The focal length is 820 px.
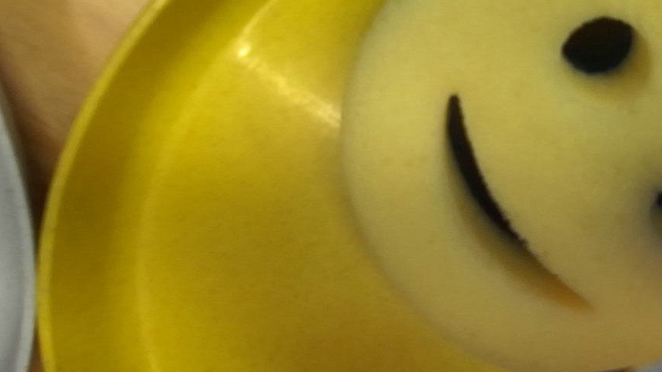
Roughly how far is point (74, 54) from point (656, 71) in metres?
0.132

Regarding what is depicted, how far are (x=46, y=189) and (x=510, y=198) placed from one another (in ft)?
0.379

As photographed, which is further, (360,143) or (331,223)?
(331,223)

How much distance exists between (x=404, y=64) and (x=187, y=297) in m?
0.091

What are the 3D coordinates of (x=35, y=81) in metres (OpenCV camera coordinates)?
(-0.067, -0.024, 0.206)

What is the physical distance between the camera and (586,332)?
0.567 feet

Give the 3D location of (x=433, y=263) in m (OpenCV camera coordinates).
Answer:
(0.023, 0.017, 0.179)

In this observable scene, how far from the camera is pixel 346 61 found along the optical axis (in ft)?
0.634

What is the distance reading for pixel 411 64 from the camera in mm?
167

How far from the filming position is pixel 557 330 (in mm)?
175

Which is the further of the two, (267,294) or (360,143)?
(267,294)

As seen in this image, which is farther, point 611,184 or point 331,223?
point 331,223

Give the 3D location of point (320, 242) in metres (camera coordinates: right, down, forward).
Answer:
(-0.002, 0.014, 0.212)

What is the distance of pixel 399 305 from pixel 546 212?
6.3cm

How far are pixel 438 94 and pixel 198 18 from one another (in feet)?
0.178

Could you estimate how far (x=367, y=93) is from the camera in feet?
0.564

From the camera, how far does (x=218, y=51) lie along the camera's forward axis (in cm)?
19.3

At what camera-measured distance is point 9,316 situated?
226mm

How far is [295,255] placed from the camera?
0.214 metres

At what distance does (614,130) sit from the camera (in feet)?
0.506
